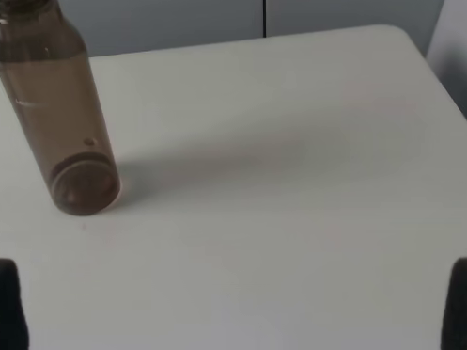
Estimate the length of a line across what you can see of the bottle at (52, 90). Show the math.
True size ≈ 6.0 cm
Edge pixels: (13, 106), (91, 75)
Apparent size = sqrt((91 - 13)^2 + (106 - 75)^2) = 84 px
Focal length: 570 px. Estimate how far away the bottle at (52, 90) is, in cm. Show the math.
Depth = focal length * true size / apparent size = 570 * 6.0 / 84 = 40.7 cm
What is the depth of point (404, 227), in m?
0.484
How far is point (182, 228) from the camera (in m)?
0.491
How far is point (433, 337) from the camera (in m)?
0.411
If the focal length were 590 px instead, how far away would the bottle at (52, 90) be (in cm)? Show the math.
Depth = focal length * true size / apparent size = 590 * 6.0 / 84 = 42.1 cm
